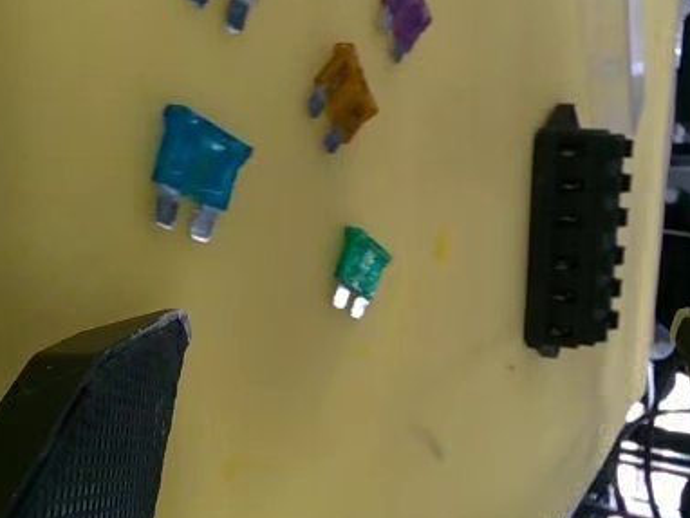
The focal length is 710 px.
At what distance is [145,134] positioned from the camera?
0.353 ft

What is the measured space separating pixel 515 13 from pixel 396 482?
16.7 centimetres

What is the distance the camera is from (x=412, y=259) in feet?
0.625

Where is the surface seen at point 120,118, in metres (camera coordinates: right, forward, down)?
(-0.032, 0.103, -0.020)

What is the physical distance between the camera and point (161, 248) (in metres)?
0.111

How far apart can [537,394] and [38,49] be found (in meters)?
0.279

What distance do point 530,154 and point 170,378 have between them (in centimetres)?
21.6

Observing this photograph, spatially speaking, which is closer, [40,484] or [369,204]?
[40,484]

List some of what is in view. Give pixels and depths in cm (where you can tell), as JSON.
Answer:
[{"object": "blue fuse", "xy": [197, 159], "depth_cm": 11.7}, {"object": "clear cover", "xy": [613, 9]}]

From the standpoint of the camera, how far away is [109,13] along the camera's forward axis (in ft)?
0.330

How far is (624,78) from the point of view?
35.3 centimetres

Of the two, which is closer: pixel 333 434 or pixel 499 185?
pixel 333 434

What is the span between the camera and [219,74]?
12.0cm

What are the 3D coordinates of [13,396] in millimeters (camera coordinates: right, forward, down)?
(-35, 75, 14)

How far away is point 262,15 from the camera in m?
0.130

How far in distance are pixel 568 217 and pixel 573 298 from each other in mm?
33

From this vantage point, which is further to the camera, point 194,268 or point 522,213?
point 522,213

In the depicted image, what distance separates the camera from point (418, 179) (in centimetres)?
19.1
